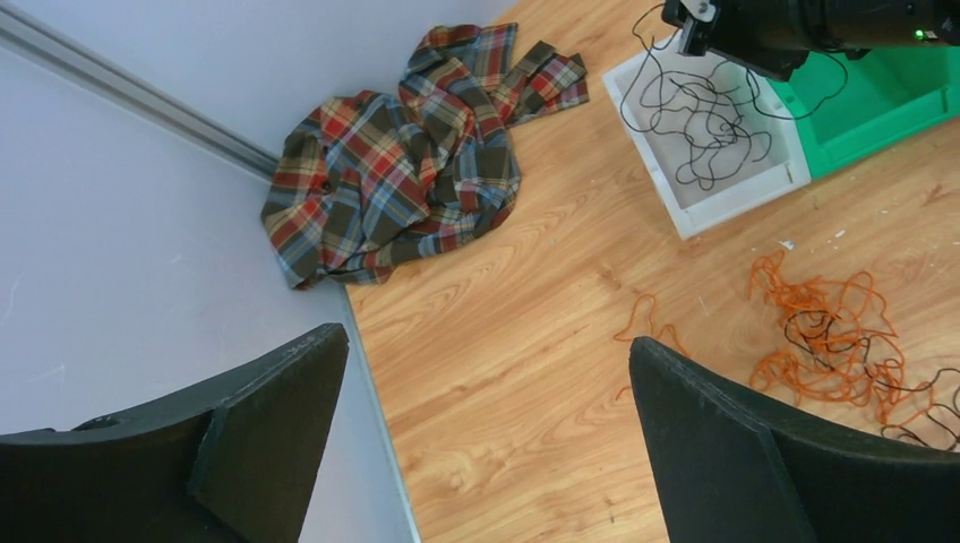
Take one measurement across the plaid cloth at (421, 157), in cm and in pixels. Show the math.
Actual span ≈ 46.0 cm
Opposite edges: (277, 255), (569, 57)
Apparent span = √((569 - 277)² + (255 - 57)²) = 353 px
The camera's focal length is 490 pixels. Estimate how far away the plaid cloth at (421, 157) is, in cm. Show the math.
Depth = focal length · actual span / apparent span = 490 · 46.0 / 353 = 63.9 cm
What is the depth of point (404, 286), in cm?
64.1
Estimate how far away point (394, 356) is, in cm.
62.1
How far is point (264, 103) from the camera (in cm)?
66.3
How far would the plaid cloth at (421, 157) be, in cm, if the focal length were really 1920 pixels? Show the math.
Depth = focal length · actual span / apparent span = 1920 · 46.0 / 353 = 250.2 cm
